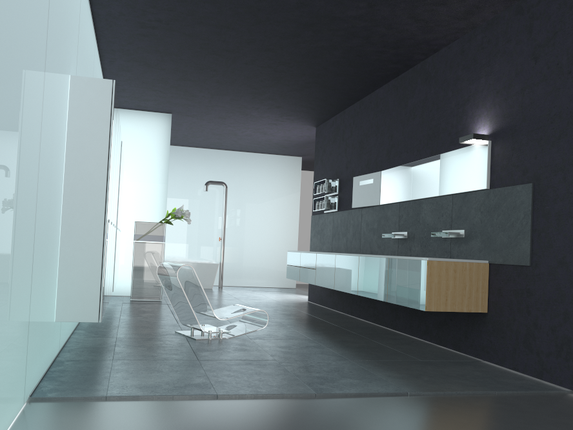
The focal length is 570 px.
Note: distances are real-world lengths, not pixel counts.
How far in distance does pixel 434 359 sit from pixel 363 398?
1965 millimetres

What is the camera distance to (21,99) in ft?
10.2

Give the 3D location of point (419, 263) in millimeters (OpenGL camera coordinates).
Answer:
(1430, -517, -6170)

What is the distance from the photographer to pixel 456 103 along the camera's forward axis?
709 centimetres

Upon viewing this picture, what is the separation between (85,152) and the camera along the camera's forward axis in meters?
5.14

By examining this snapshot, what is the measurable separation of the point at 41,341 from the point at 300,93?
22.0 ft

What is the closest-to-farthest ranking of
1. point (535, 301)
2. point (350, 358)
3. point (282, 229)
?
point (535, 301) < point (350, 358) < point (282, 229)

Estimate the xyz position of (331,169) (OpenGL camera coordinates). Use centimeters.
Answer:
(90, 90, -1138)

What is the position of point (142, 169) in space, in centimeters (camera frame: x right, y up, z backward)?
(-292, 92, -1158)

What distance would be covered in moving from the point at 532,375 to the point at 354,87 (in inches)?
216

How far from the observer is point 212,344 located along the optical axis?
6.34 metres

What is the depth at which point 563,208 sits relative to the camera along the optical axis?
17.1 ft

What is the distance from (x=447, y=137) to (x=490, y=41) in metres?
1.25

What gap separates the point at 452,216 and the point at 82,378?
4.59m

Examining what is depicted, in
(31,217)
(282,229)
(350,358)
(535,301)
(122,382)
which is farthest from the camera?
(282,229)

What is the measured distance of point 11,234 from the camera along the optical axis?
10.0 ft

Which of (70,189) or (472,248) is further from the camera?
(472,248)

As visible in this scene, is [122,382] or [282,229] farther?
[282,229]

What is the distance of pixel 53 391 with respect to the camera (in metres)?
4.04

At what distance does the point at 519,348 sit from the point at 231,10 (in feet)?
15.6

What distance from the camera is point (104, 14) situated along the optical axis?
6824 mm

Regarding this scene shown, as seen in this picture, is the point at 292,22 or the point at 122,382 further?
the point at 292,22

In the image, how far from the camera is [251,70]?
8745 mm
